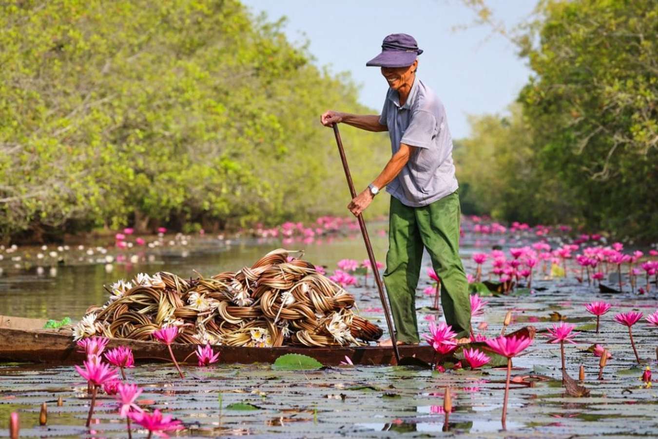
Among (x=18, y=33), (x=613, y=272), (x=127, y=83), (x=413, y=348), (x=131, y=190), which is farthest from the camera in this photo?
(x=131, y=190)

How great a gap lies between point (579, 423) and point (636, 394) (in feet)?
5.80

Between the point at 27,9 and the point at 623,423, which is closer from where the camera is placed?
the point at 623,423

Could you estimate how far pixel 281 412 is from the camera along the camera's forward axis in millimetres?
10765

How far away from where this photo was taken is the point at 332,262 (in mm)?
47547

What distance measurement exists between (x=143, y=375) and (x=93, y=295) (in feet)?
49.7

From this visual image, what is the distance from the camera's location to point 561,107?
7598cm

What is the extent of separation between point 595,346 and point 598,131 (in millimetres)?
47941

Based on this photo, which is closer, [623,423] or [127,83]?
[623,423]

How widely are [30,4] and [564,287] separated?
20.3 m

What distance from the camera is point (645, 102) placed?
56085 mm

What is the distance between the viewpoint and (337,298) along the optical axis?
15.6 m

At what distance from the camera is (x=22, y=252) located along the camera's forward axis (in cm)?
5506

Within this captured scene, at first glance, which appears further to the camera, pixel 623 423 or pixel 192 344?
pixel 192 344

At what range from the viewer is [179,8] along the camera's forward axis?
69232 mm

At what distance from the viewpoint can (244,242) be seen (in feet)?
256

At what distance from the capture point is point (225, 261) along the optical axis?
4779 centimetres

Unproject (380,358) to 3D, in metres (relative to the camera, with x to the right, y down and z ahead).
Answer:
(0.33, 0.89, 14.61)

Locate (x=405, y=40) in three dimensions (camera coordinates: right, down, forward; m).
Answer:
(0.49, -1.15, 14.68)

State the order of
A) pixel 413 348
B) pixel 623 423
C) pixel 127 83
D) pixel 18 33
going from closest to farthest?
pixel 623 423
pixel 413 348
pixel 18 33
pixel 127 83

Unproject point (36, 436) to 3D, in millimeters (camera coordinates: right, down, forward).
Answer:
(-1216, 904, 9512)

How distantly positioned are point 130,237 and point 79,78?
22101 millimetres

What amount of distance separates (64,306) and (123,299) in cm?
961
